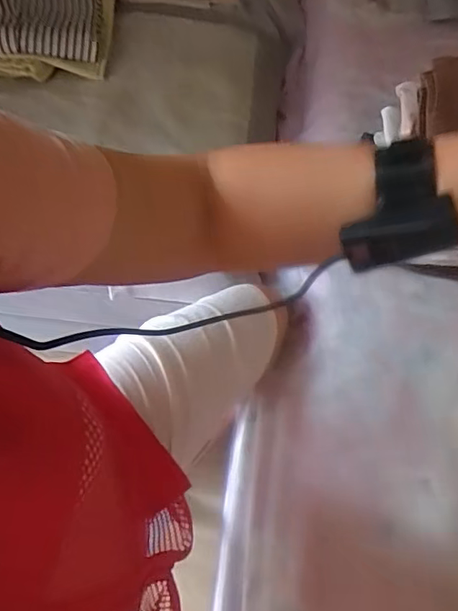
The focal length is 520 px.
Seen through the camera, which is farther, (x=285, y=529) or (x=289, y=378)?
(x=289, y=378)

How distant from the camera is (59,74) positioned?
0.986 m

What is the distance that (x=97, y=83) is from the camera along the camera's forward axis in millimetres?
992

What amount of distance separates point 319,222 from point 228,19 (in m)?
0.895

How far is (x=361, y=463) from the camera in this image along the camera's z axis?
698 mm

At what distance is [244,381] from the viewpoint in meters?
0.695

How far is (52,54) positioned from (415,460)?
0.927 metres

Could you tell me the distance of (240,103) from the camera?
3.202 feet

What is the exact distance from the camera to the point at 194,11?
3.642 ft

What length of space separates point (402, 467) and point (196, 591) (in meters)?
0.575

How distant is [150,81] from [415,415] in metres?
0.753

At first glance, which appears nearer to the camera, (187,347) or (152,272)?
(152,272)

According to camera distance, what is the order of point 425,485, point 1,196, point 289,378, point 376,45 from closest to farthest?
point 1,196, point 425,485, point 289,378, point 376,45

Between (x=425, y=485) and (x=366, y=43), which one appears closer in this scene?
(x=425, y=485)

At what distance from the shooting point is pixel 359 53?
1134mm

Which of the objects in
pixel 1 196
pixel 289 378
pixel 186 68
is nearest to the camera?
pixel 1 196

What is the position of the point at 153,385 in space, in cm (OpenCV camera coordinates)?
(-9.2, 9.7, 65.1)

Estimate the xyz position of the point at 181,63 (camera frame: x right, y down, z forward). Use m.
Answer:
(-0.091, -0.466, 0.986)

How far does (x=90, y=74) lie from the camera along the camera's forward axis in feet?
3.267

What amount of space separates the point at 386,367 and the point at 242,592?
362 millimetres

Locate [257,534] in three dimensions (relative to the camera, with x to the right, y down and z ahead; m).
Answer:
(0.040, 0.311, 0.726)

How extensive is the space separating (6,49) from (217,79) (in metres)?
0.397

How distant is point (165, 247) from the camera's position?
0.402m
